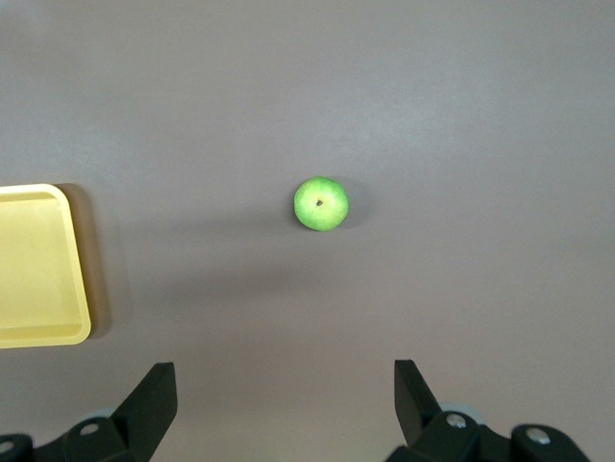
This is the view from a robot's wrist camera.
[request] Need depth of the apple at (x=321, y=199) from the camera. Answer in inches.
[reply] About 19.8 inches.
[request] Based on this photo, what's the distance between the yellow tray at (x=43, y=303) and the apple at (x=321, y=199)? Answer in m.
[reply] It comes to 0.507 meters.
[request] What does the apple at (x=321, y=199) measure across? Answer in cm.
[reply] 7.4 centimeters, roughly.
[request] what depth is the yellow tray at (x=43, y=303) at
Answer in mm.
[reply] Around 622 millimeters.
